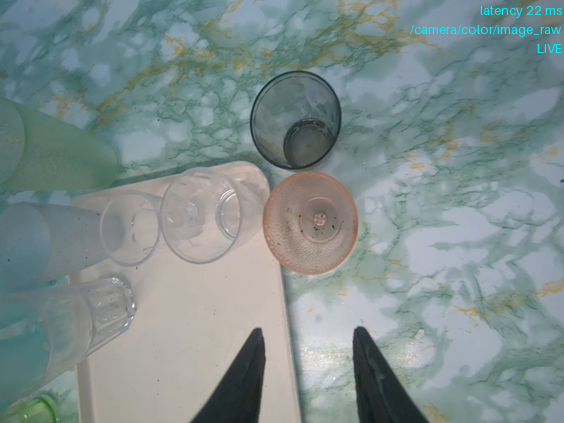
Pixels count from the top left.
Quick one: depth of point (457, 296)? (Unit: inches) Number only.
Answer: 9
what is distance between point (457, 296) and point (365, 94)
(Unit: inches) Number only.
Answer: 8
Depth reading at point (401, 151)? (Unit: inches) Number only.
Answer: 9
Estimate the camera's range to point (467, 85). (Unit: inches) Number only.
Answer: 9
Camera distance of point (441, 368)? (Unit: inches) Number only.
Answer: 9
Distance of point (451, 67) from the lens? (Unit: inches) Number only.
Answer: 9
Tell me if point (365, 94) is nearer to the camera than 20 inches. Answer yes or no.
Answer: yes
